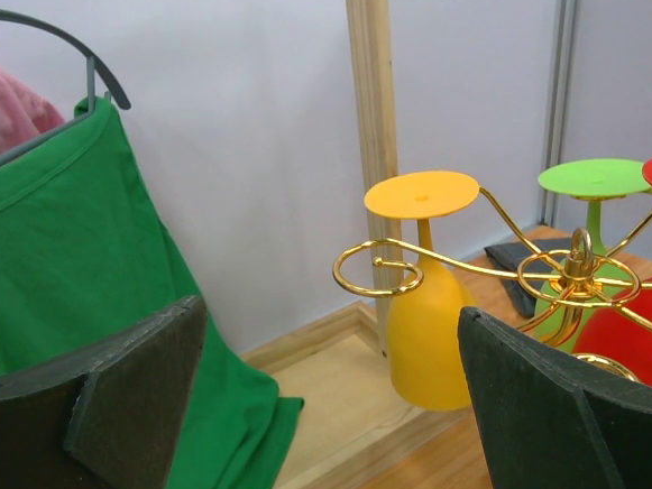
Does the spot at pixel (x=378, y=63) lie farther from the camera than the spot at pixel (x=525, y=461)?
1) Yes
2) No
1)
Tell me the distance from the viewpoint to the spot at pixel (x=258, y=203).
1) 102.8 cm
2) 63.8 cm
2)
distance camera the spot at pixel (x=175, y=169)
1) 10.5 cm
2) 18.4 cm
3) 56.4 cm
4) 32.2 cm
3)
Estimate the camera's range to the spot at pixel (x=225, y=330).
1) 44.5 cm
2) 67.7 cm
2)
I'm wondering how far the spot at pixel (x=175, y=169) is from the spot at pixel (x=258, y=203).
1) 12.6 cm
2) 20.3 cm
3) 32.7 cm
1)
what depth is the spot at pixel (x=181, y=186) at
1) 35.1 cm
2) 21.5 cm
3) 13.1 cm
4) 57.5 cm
4)
